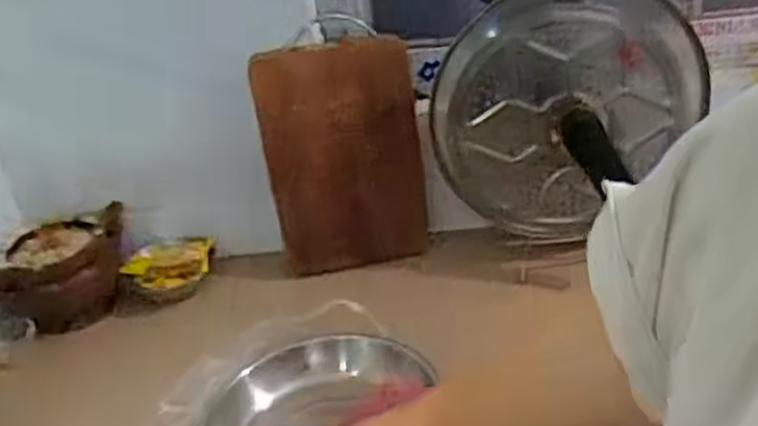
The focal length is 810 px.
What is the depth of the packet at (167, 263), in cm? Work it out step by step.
Opposite edges: (119, 271), (212, 252)
Real size ≈ 11.4 cm
Size in the image = √((212 - 119)² + (271 - 252)²) = 95 px
Distance from the camera = focal length · real size / size in the image = 810 · 11.4 / 95 = 97.2 cm
